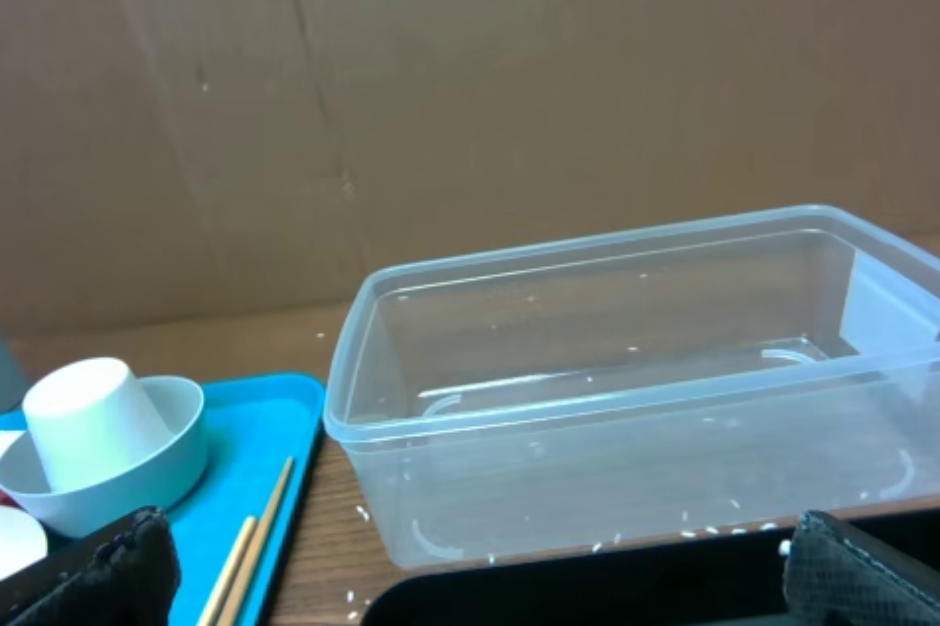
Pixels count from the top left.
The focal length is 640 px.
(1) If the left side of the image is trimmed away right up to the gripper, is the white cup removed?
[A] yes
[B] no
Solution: A
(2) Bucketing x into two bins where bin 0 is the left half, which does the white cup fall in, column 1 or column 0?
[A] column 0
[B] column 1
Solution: A
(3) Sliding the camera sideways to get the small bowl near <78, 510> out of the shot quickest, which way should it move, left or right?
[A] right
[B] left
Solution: A
